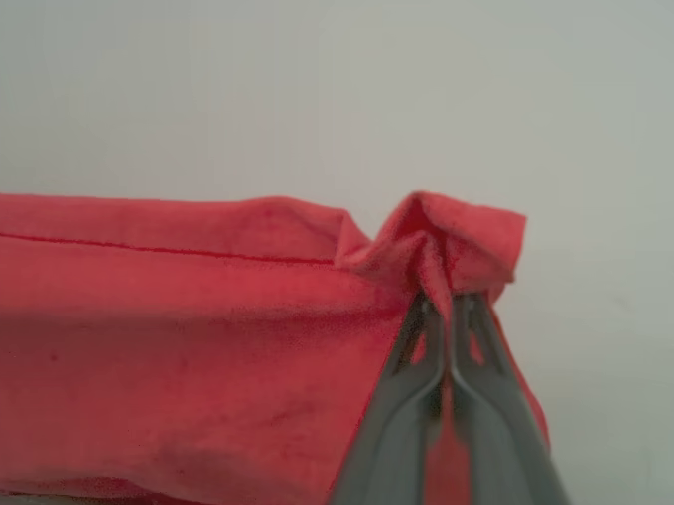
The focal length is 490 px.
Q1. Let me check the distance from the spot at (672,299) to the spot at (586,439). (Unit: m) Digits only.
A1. 0.120

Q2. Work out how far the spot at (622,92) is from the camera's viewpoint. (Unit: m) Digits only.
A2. 0.220

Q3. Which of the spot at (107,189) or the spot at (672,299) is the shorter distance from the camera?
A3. spot at (672,299)

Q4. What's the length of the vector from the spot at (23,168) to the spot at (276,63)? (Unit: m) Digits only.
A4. 0.180

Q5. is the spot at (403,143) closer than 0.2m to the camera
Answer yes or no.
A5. No

